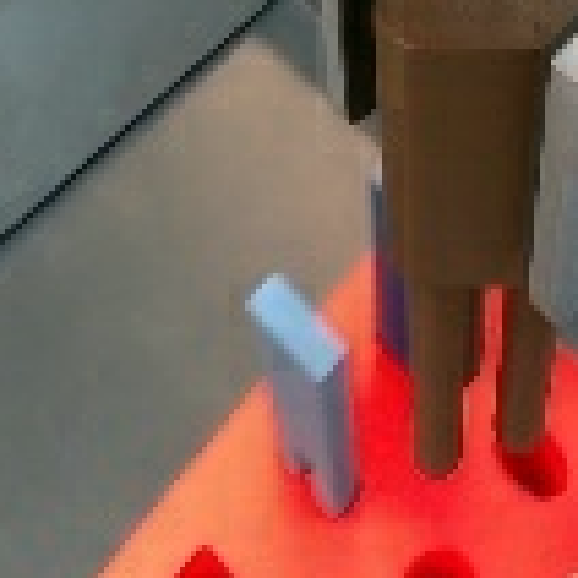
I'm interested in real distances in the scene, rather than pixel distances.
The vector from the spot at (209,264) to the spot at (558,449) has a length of 0.23 metres.
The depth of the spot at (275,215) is 0.54 metres.
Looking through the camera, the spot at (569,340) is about 0.48 metres away.
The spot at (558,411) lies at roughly 0.41 metres from the camera.
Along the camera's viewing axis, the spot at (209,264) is 0.53 metres out.
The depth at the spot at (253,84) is 0.59 metres.
